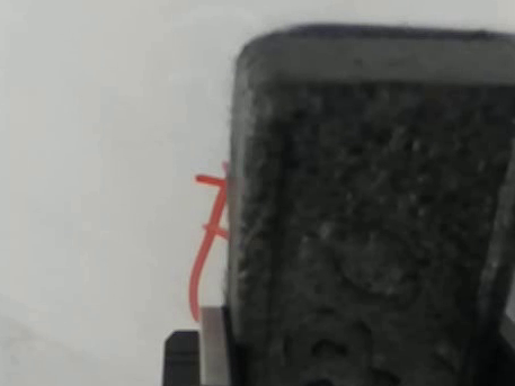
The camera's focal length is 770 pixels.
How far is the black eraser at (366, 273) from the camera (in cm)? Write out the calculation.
Physical size: about 5.0 cm
Edge pixels: (228, 263), (510, 285)
Apparent size = sqrt((510 - 228)^2 + (285 - 263)^2) = 283 px
Depth = focal length * physical size / apparent size = 770 * 5.0 / 283 = 13.6 cm
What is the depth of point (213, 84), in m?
0.162
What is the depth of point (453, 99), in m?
0.122
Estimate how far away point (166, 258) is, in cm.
19.1
